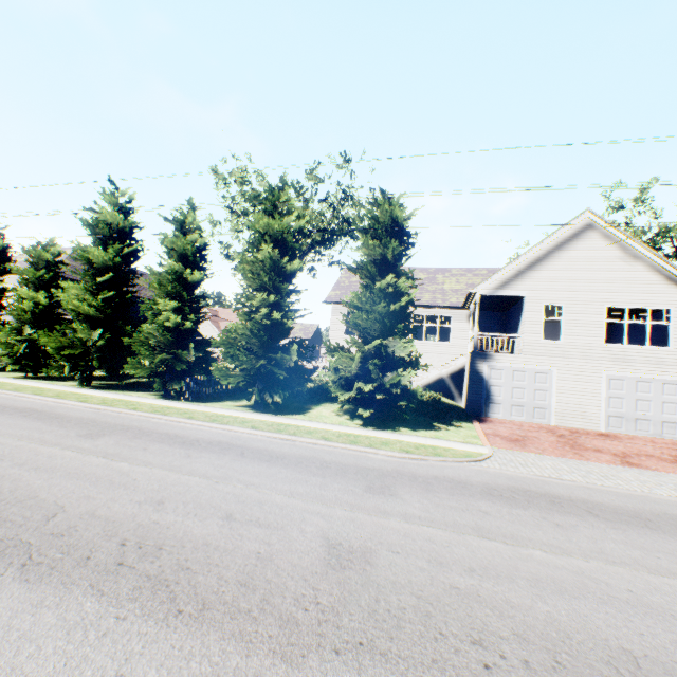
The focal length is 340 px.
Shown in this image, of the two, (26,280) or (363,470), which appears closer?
(363,470)

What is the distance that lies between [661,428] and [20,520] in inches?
908

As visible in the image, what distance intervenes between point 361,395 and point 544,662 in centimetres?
1088

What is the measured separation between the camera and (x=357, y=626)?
3371 mm

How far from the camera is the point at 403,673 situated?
2900 millimetres

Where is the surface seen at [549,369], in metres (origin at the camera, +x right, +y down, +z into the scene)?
(11.04, 1.63, 17.70)

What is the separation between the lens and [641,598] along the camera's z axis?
425 centimetres

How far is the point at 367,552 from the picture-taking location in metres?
4.73

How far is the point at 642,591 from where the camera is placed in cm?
438

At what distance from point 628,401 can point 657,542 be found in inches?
548

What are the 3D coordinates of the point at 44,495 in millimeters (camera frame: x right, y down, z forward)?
(-4773, 2554, 5504)

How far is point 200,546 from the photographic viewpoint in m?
4.47

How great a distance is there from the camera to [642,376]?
16594 millimetres

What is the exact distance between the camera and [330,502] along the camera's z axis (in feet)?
20.6

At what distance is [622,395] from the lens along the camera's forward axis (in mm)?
16781

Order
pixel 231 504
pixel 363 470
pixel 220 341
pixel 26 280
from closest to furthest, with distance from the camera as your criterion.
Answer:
1. pixel 231 504
2. pixel 363 470
3. pixel 220 341
4. pixel 26 280

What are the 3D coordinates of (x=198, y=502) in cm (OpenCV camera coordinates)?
(-238, 279, 575)

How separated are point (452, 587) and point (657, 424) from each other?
60.8 feet

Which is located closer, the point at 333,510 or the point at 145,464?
the point at 333,510

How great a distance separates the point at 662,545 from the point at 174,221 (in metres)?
21.6

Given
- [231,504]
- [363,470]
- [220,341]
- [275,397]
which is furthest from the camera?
[220,341]

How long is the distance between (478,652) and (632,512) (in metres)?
6.40

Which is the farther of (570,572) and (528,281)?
(528,281)
